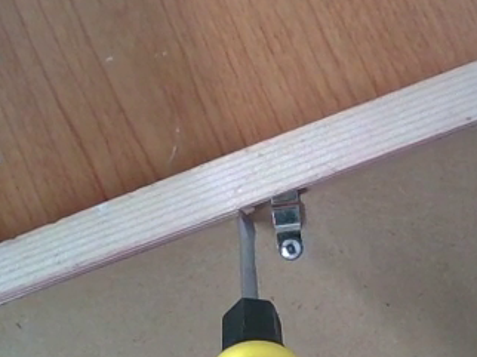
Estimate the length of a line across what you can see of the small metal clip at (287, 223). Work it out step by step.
Actual size ≈ 2.0 cm
Endpoints: (284, 194), (292, 259)
Apparent size = √((292 - 284)² + (259 - 194)²) = 65 px
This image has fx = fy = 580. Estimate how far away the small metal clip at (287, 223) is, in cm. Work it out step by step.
Depth = focal length · actual size / apparent size = 580 · 2.0 / 65 = 17.8 cm
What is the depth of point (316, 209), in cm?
17.9
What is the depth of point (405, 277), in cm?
17.7
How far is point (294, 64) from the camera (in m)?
0.178
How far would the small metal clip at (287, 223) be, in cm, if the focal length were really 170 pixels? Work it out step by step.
Depth = focal length · actual size / apparent size = 170 · 2.0 / 65 = 5.2 cm
